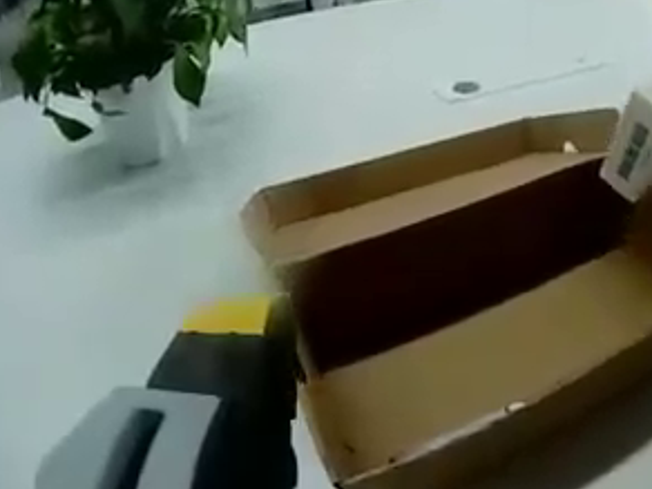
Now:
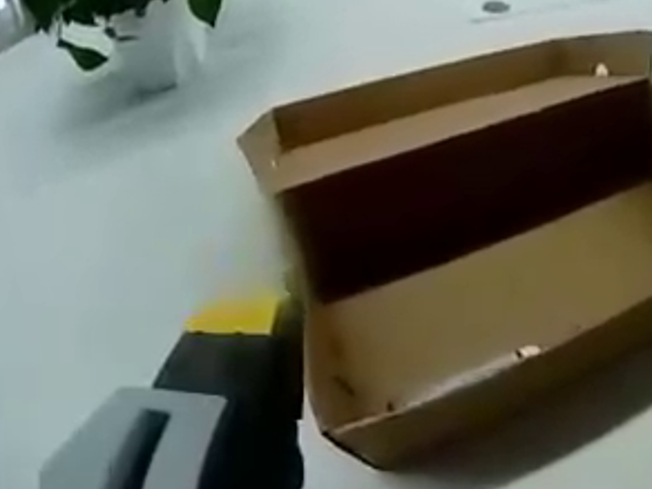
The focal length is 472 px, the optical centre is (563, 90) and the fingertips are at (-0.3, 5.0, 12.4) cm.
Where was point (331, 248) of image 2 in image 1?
[325, 323]
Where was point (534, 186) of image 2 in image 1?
[512, 257]
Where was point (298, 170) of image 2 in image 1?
[288, 248]
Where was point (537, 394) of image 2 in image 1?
[527, 443]
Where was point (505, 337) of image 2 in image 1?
[492, 396]
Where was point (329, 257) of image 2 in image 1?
[324, 331]
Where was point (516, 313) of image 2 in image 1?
[502, 373]
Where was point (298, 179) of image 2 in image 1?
[289, 257]
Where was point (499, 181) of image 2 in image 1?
[479, 255]
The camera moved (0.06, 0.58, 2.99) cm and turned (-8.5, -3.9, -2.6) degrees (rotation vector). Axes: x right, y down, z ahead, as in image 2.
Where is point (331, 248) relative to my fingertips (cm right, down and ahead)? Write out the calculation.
In image 1: (325, 323)
Lens distortion: too large to triangulate
Depth ≈ 27.5 cm
Right of the camera ≈ -15.4 cm
Down from the camera ≈ 10.6 cm
Offset = (right, down, depth) − fingertips = (-15.4, 10.6, 27.5) − (-0.3, 5.0, 12.4) = (-15.1, 5.6, 15.1) cm
Would the fingertips close on that exact spot? no
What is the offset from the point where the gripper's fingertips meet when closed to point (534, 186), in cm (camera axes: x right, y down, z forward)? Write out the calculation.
In image 1: (512, 257)
Lens distortion: small
With the camera's turn undone = (512, 257) rotated by (8.5, 3.9, 2.6) degrees = (540, 179)
Parallax in y = 179 − 186 = -7 px, too small to triangulate
Depth ≈ 35.3 cm
Right of the camera = (x − centre x) × depth / focal length = (534 − 563) × 35.3 / 472 = -2.2 cm
Down from the camera = (y − centre y) × depth / focal length = (186 − 90) × 35.3 / 472 = 7.2 cm
Offset = (right, down, depth) − fingertips = (-2.2, 7.2, 35.3) − (-0.3, 5.0, 12.4) = (-1.9, 2.2, 22.9) cm
Would the fingertips close on that exact spot? no
